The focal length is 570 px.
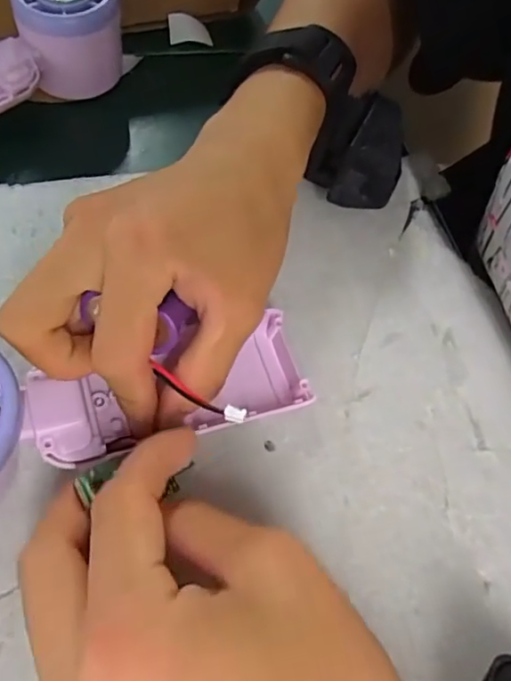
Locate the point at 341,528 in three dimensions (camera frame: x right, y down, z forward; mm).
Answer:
(30, 67, 225)

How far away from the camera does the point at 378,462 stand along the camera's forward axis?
0.23m

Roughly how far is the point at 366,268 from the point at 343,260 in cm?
1.2

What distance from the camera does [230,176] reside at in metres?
0.21

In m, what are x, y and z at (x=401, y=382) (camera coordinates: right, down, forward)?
(0.060, 0.015, 0.251)

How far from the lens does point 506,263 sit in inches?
10.00

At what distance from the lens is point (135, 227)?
173 mm

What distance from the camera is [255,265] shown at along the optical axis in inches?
8.04

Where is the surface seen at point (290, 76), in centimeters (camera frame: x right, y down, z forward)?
(1.5, -12.1, 24.4)

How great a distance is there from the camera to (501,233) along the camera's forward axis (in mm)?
252

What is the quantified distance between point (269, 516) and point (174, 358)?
0.07m

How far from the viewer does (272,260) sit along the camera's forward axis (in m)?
0.21

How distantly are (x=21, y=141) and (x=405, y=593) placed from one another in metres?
0.27

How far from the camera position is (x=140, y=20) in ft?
1.11

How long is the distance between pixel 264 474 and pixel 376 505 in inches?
1.69

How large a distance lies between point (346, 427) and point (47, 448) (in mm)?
117

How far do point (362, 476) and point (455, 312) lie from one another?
0.09 m

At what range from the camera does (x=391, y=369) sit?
0.830ft
